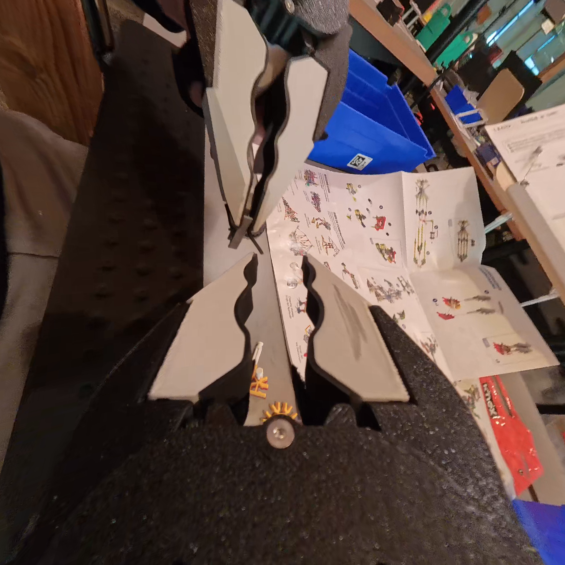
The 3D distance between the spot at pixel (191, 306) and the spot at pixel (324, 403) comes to 60 mm.
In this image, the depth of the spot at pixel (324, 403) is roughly 76 mm.
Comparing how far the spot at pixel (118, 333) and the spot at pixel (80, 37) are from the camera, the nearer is the spot at pixel (118, 333).
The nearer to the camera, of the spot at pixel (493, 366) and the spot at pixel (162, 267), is the spot at pixel (162, 267).
